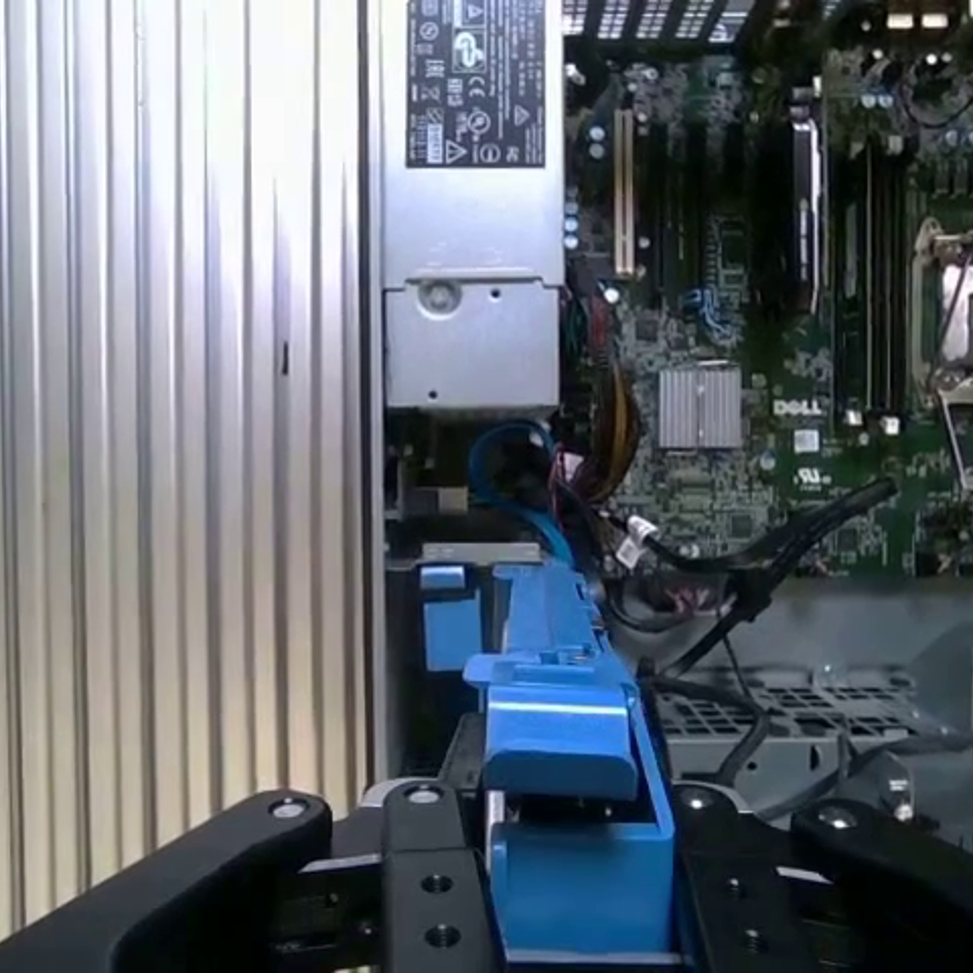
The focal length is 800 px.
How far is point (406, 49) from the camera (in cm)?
28.4
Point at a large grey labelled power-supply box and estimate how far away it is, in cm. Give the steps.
Location: (471, 110)
Edge pixels: (384, 206), (562, 206)
Size in pixels = 562 - 384 = 178 px
True size ≈ 6.3 cm
Depth = focal length · true size / size in pixels = 800 · 6.3 / 178 = 28.3 cm
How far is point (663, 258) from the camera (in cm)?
42.3
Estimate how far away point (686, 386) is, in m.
0.42
